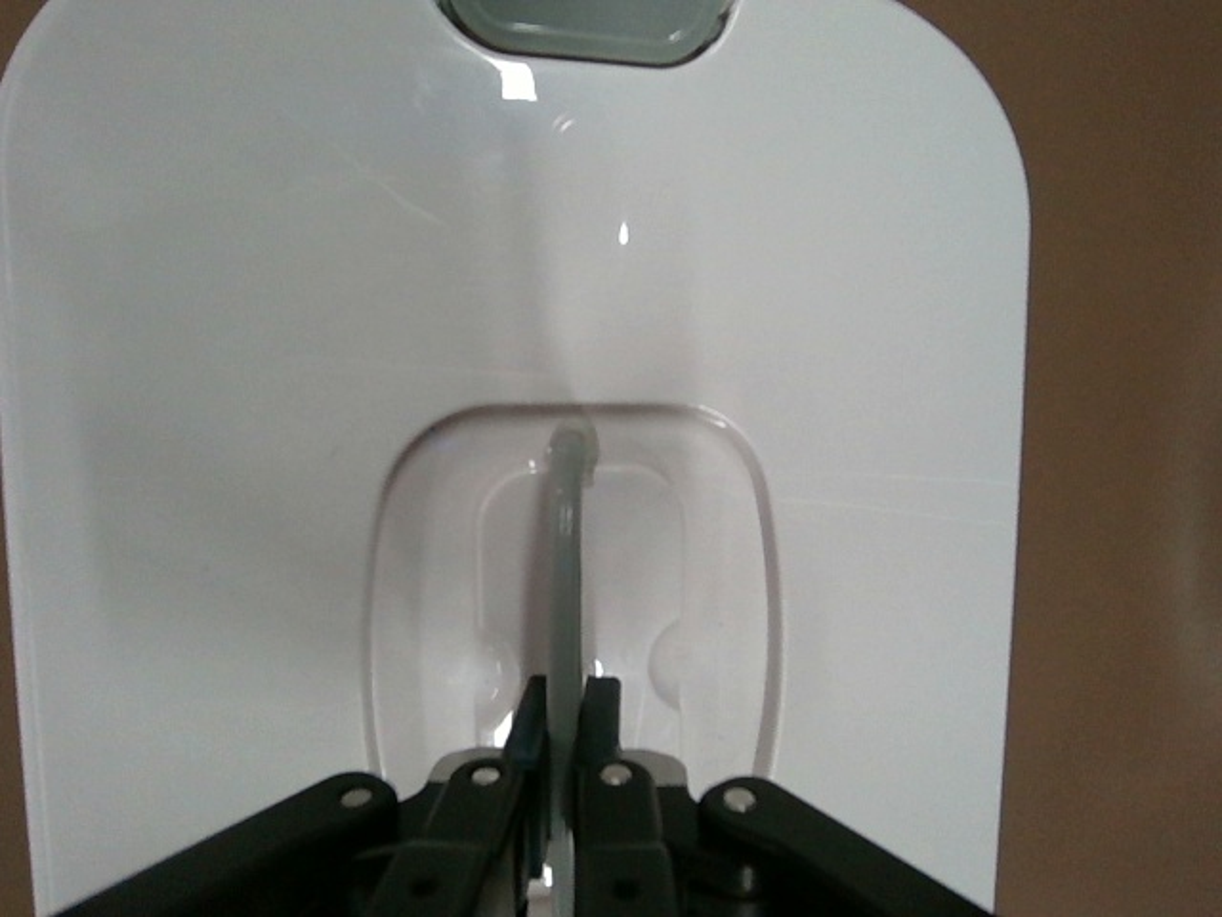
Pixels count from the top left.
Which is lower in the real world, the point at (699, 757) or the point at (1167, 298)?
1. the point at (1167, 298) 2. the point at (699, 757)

1

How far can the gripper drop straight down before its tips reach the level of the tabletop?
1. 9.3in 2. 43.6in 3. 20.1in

1

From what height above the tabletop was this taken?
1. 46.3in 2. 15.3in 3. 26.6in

2

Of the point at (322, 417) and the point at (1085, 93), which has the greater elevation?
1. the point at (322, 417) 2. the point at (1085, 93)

1

